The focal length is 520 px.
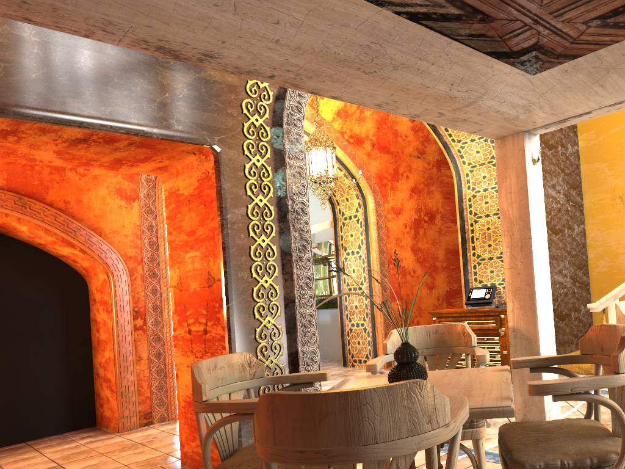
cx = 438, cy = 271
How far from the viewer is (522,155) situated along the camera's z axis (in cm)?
363

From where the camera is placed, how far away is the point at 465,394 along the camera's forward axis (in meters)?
2.37

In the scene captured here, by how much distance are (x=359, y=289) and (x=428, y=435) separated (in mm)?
8357

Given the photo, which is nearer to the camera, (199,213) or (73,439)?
(199,213)

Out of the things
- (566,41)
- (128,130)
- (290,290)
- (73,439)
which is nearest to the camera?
(566,41)

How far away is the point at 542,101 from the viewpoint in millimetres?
3129

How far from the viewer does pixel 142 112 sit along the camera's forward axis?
12.4ft

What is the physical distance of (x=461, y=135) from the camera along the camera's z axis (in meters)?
7.67

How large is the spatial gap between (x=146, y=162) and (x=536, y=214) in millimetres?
3328

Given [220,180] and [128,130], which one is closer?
[128,130]

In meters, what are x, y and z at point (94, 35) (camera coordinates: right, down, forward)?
(-1.25, -0.85, 1.87)

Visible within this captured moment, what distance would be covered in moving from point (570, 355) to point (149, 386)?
5862mm

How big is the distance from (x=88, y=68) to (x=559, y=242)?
21.1 feet

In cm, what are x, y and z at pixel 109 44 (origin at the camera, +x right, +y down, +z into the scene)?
(-233, -159, 365)

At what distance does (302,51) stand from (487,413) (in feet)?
5.48

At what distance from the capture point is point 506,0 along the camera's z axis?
6.79ft

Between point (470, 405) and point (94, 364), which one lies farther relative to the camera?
point (94, 364)

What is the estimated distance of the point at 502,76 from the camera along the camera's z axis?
2797 millimetres

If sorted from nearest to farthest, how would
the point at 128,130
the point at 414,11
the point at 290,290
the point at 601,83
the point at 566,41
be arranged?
the point at 414,11 < the point at 566,41 < the point at 601,83 < the point at 128,130 < the point at 290,290

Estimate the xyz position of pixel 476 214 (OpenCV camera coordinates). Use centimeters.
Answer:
(58, -87, 792)

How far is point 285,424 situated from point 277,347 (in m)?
3.01

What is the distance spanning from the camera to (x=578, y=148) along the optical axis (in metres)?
8.97

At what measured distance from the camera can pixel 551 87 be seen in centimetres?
298
